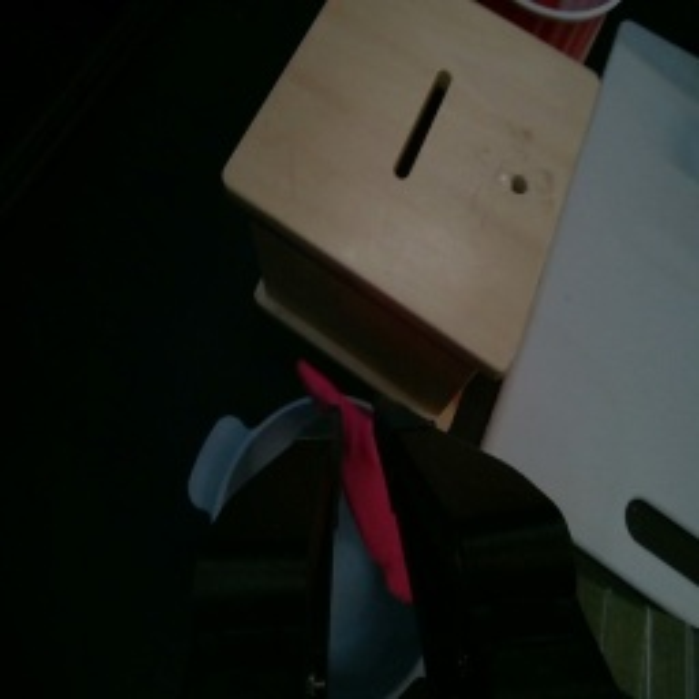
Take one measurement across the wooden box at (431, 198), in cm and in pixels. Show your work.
True size: about 16.1 cm
Opposite edges: (267, 101), (542, 264)
Size in the image = sqrt((542 - 267)^2 + (264 - 101)^2) = 320 px
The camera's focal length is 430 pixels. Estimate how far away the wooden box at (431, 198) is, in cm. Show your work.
Distance = focal length * true size / size in the image = 430 * 16.1 / 320 = 21.6 cm
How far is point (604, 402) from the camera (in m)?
0.31
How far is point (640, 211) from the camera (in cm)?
35.7
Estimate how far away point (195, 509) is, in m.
0.29
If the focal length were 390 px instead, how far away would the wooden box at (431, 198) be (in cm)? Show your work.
Distance = focal length * true size / size in the image = 390 * 16.1 / 320 = 19.6 cm
